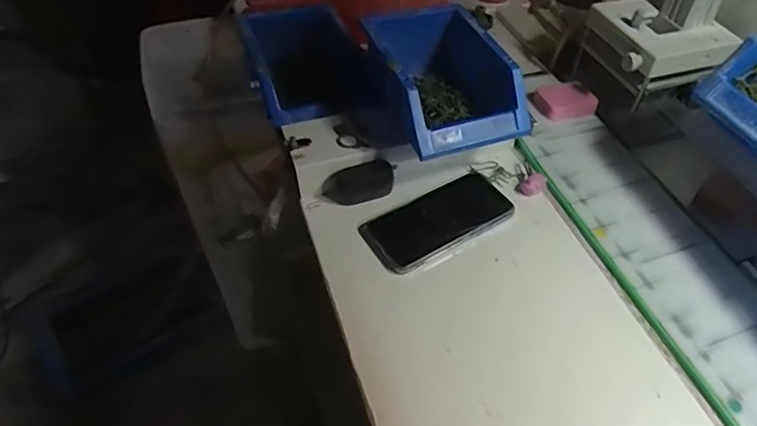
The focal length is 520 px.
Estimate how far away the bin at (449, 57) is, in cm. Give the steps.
Edge pixels: (431, 8), (464, 150)
Real size parallel to the image plane ≈ 15.7 cm
Size in pixels = √((464 − 431)² + (150 − 8)²) = 146 px
Depth = focal length × real size ÷ size in pixels = 520 × 15.7 ÷ 146 = 55.9 cm
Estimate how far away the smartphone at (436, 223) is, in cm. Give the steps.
Edge pixels: (375, 255), (501, 192)
Real size parallel to the image plane ≈ 14.4 cm
Size in pixels = √((501 − 375)² + (255 − 192)²) = 141 px
Depth = focal length × real size ÷ size in pixels = 520 × 14.4 ÷ 141 = 53.1 cm
